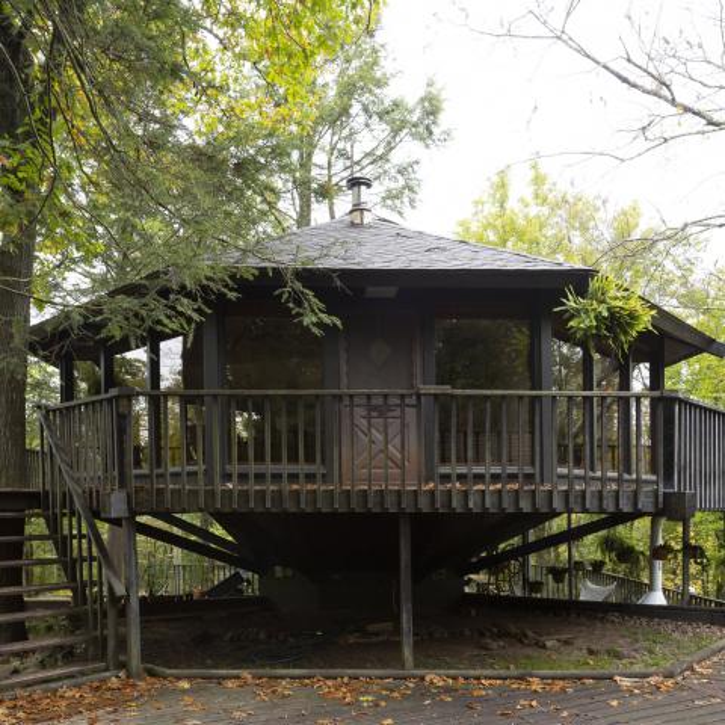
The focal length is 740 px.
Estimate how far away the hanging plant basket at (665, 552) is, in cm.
1024.2
